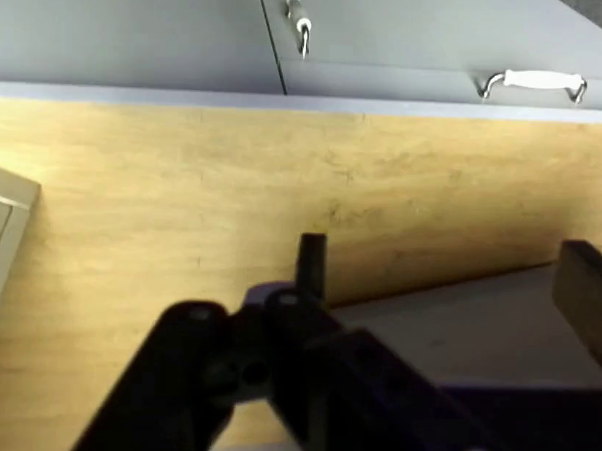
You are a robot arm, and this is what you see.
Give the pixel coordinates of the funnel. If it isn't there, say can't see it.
can't see it

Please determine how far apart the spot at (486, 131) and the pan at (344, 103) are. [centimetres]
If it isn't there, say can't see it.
can't see it

